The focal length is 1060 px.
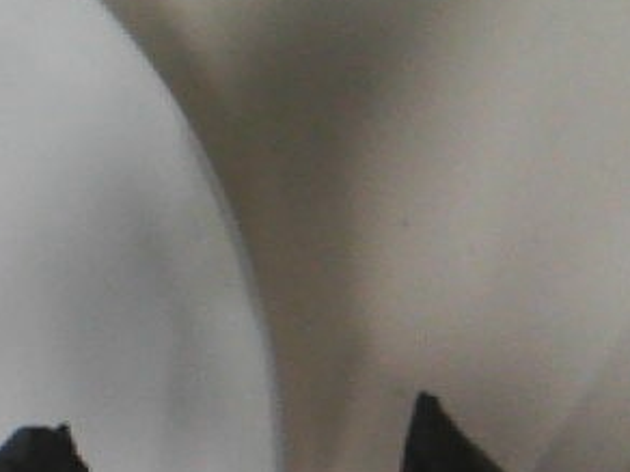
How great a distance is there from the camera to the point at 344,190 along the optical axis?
0.166 m

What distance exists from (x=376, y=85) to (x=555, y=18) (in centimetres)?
2.8

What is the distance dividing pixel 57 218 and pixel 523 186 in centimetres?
7.3

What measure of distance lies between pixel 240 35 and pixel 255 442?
0.210 feet

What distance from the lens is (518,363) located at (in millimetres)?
164

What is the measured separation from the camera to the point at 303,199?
0.547ft

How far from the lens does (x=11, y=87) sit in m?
0.167

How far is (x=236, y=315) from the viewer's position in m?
0.160

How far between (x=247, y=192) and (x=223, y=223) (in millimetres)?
12

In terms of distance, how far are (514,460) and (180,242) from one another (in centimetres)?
6.1

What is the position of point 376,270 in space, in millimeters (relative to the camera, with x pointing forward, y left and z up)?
(166, -10, -5)

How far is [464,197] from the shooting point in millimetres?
165

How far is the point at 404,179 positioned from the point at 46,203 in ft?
0.187

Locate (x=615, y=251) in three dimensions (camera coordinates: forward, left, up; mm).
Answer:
(163, -45, -2)

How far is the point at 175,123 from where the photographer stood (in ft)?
0.510

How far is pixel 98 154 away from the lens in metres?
0.165

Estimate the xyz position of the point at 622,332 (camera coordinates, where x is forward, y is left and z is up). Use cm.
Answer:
(16.3, -4.6, -1.5)

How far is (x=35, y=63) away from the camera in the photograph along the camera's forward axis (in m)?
0.165
